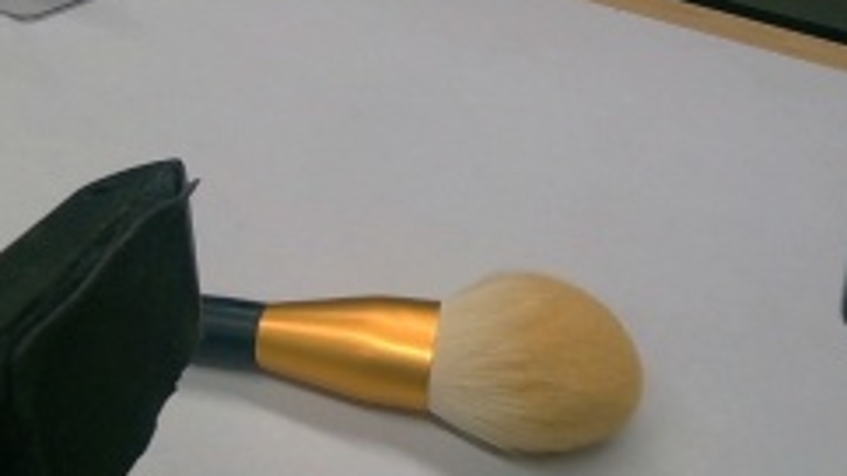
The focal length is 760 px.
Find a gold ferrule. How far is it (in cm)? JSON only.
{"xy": [348, 344], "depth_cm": 19.2}
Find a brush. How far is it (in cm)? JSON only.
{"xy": [509, 358], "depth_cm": 17.9}
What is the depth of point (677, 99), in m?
0.36
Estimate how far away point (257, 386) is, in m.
0.20
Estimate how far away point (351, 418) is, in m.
0.20
